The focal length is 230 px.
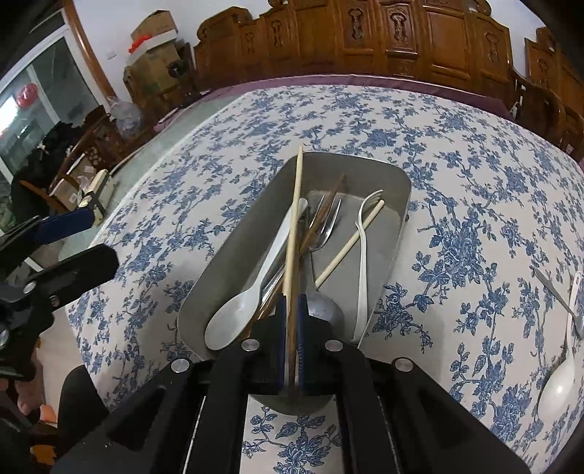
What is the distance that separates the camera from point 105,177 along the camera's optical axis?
441 mm

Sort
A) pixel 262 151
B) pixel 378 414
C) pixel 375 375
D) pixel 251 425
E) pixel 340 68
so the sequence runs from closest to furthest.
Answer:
pixel 378 414
pixel 375 375
pixel 251 425
pixel 262 151
pixel 340 68

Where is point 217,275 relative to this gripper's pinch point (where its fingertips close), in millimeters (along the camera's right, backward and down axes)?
(-60, -44, -13)

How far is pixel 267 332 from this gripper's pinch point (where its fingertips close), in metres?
0.040

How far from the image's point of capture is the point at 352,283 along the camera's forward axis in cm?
18.2

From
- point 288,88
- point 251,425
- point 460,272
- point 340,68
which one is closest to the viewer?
point 251,425

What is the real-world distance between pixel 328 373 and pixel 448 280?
0.155 meters

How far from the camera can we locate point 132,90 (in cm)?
116.9

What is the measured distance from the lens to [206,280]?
164 millimetres

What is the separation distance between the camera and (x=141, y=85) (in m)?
1.131

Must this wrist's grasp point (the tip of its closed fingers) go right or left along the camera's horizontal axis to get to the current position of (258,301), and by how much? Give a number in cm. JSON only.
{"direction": "left", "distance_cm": 2.7}

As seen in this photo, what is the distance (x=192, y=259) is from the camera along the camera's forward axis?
245 millimetres

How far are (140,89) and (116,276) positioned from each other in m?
1.819

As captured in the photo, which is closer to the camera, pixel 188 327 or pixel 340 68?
pixel 188 327

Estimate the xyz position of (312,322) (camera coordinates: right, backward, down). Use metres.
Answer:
(0.010, -0.096, 0.034)

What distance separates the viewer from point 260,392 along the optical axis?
6.6 centimetres

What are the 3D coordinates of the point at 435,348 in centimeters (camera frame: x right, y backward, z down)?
(11.2, -13.5, 7.9)

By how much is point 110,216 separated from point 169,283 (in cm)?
32.2

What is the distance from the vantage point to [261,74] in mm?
1121

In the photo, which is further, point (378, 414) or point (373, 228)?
point (373, 228)

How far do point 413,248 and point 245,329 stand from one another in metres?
0.164

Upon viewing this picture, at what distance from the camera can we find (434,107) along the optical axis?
33.3cm

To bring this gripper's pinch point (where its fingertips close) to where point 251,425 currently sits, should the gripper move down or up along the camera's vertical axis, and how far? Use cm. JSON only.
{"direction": "down", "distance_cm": 10.5}

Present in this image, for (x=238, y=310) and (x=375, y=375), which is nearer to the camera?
(x=375, y=375)

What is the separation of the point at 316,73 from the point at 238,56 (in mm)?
608

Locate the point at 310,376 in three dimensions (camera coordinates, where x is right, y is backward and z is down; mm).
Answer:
(7, -67, 45)

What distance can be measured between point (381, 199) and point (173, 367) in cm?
22.3
